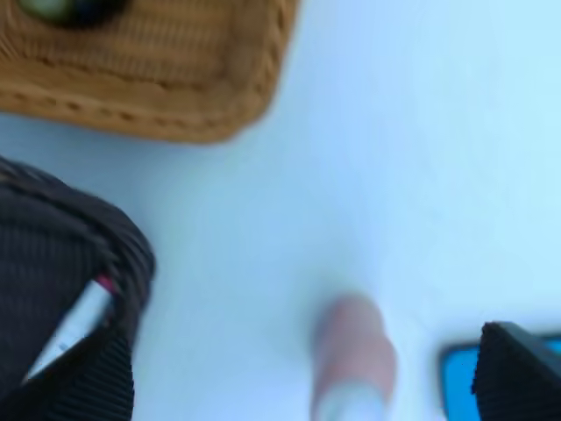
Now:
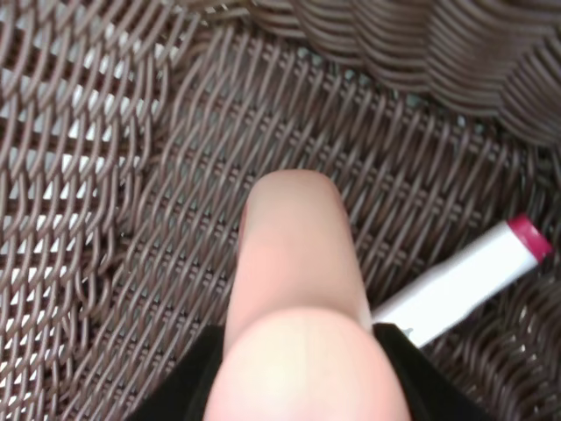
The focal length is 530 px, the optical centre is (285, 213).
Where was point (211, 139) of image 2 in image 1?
out of view
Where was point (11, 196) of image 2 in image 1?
out of view
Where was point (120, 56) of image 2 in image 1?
out of view
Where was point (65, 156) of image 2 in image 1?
out of view
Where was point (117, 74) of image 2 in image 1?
out of view
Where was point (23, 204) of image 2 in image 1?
out of view
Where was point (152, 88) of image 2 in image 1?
out of view
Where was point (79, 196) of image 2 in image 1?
out of view
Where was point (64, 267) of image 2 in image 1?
out of view
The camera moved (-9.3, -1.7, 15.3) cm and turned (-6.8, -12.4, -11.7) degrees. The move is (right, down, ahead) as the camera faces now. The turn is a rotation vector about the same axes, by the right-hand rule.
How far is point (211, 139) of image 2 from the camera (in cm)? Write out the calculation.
Match in image 1: out of view, so can't triangulate
Estimated depth ≈ 17.8 cm
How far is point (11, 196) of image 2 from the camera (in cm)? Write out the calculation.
Match in image 1: out of view, so can't triangulate
Estimated depth ≈ 15.8 cm
